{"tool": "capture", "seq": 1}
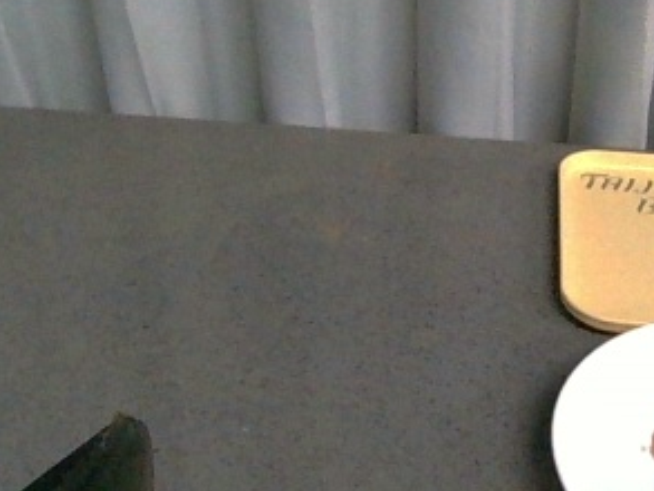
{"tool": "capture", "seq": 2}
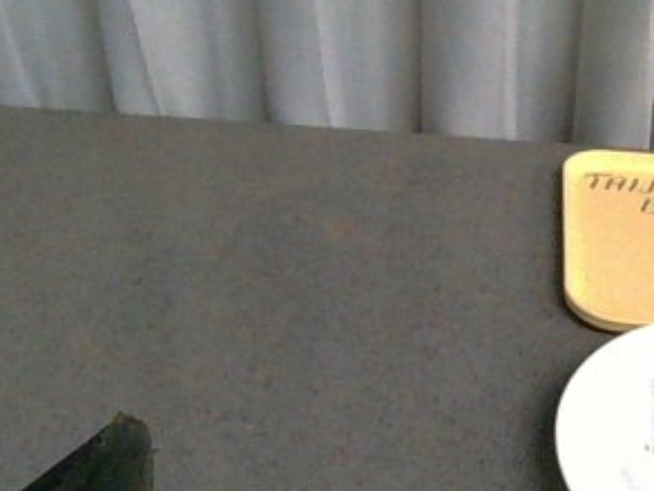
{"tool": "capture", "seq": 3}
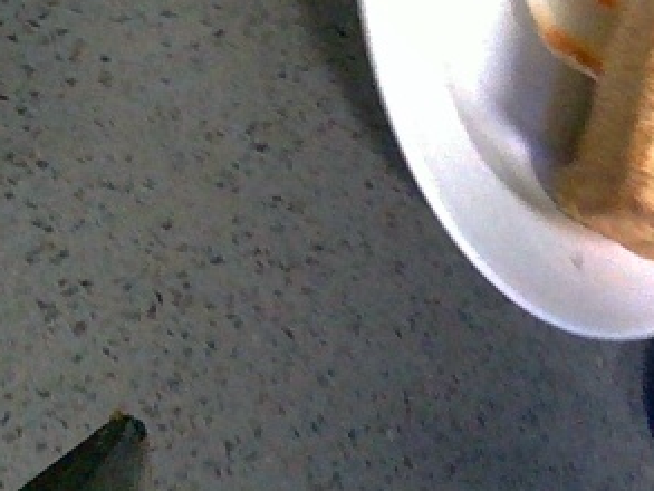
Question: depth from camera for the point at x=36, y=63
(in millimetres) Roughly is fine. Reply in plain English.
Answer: From the lens, the point at x=36, y=63 is about 181 mm away.

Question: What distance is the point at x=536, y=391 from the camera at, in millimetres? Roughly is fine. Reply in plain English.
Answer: Measured from the camera, the point at x=536, y=391 is 264 mm away.

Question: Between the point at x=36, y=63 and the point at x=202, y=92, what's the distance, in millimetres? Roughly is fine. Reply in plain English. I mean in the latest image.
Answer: The distance from the point at x=36, y=63 to the point at x=202, y=92 is 35 mm.

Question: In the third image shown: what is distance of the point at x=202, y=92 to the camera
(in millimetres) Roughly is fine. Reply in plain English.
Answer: The z-distance from the camera to the point at x=202, y=92 is 200 mm.

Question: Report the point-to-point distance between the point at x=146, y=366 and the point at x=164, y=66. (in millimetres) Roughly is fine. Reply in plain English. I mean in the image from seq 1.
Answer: Measured point to point, the point at x=146, y=366 and the point at x=164, y=66 are 326 mm apart.

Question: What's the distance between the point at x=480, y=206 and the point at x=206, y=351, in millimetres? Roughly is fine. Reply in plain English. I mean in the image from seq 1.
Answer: A string stretched from the point at x=480, y=206 to the point at x=206, y=351 would measure 241 mm.

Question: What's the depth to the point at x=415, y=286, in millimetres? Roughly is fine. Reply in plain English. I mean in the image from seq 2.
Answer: The point at x=415, y=286 has a depth from the camera of 560 mm.

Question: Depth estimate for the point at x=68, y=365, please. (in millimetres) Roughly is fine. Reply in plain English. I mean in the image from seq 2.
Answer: The point at x=68, y=365 is at a depth of 512 mm.

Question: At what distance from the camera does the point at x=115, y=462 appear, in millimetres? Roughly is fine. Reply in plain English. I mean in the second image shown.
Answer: Seen from the camera, the point at x=115, y=462 lies at a depth of 93 mm.

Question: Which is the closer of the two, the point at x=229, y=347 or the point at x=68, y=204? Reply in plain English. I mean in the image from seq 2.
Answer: When the point at x=229, y=347 and the point at x=68, y=204 are compared by distance to the camera, the closer is the point at x=229, y=347.

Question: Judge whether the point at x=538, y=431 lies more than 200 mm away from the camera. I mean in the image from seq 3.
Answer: yes

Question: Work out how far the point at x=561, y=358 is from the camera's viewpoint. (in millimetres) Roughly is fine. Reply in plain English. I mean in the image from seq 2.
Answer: The camera sees the point at x=561, y=358 at a depth of 488 mm.

